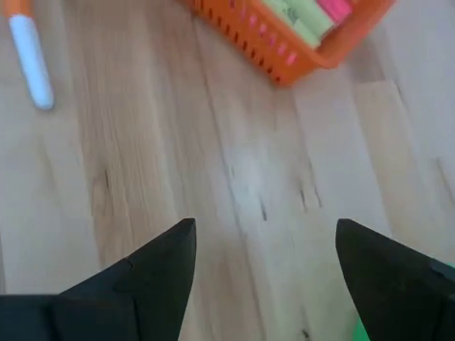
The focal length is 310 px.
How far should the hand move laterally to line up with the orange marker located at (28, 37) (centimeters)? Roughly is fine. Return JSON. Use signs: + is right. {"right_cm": -12}
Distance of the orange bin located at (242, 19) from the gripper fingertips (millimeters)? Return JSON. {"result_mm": 119}
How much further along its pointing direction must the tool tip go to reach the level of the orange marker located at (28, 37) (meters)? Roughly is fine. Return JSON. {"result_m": 0.09}
